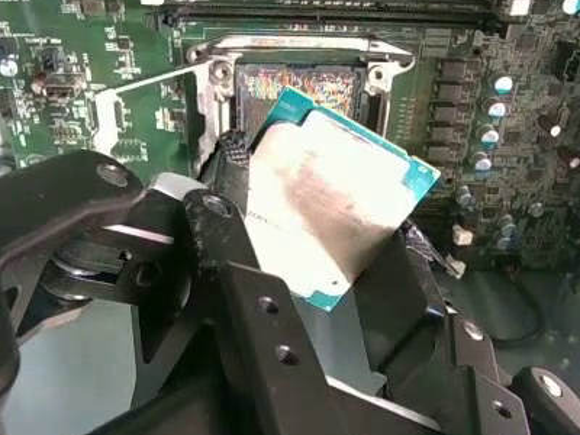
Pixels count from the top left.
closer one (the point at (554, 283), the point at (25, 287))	point at (25, 287)
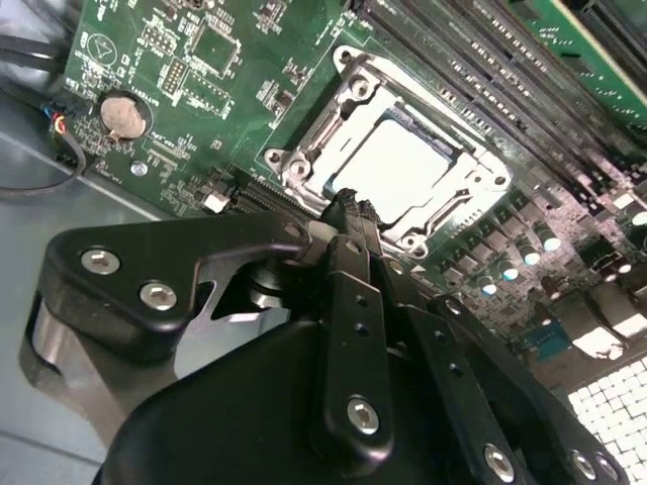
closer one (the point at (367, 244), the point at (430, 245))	point at (367, 244)
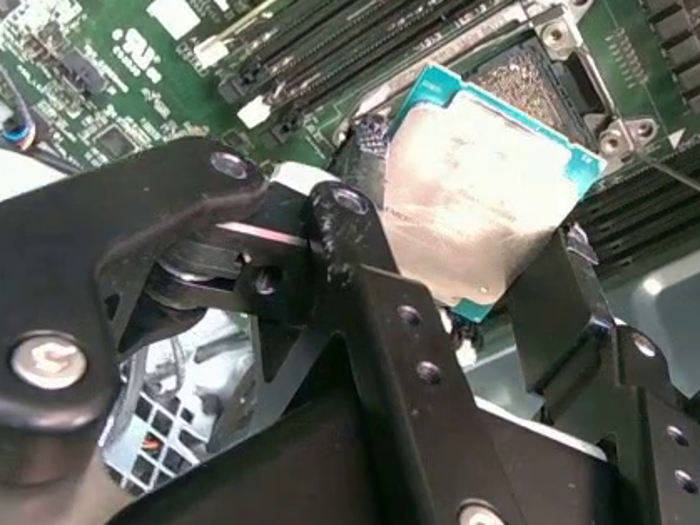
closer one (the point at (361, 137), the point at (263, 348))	point at (263, 348)
